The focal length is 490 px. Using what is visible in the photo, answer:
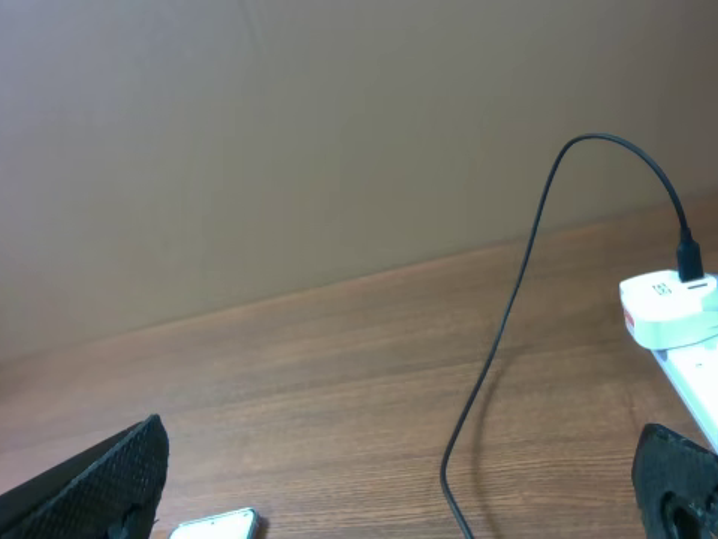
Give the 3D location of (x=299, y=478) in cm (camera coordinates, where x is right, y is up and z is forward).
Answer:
(-4.3, -15.7, 36.9)

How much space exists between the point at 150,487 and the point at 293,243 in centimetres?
58.3

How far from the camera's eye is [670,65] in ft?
1.58

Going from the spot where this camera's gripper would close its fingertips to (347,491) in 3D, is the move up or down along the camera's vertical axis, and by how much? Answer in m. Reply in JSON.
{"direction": "down", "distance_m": 0.120}

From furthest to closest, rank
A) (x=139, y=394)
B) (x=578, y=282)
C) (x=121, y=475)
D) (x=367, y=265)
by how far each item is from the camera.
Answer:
(x=367, y=265) > (x=139, y=394) > (x=578, y=282) > (x=121, y=475)

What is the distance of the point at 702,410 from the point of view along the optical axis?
0.26m

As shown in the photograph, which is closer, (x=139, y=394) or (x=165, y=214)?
(x=139, y=394)

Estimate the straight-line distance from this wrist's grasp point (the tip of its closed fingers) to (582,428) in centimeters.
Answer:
26.5

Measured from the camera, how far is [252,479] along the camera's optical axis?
0.39 m

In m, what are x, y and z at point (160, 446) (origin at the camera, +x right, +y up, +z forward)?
(-0.038, -0.034, 0.098)

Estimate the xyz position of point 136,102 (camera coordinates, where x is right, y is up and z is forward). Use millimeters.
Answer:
(-274, 208, 625)

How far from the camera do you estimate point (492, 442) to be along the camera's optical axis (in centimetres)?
32.9

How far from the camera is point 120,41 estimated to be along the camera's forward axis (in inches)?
23.42

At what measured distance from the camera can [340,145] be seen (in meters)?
0.60

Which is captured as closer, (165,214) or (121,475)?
(121,475)

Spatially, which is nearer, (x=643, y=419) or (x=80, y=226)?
(x=643, y=419)

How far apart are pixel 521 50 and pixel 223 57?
0.34 metres

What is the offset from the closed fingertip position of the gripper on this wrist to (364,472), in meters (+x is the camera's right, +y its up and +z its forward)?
(-0.004, -0.112, 0.256)

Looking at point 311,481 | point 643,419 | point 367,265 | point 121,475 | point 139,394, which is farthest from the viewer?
point 367,265

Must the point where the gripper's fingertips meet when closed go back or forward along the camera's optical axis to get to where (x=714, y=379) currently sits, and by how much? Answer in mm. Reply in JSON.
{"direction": "forward", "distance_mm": 178}

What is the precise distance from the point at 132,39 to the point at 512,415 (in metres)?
0.59

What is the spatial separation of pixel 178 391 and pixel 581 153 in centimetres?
53.3

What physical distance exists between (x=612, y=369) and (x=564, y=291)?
0.408ft

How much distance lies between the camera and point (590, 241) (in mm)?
524

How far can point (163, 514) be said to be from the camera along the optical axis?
390mm

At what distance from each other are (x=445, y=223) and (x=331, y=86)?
0.21 meters

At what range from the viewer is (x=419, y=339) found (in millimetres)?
478
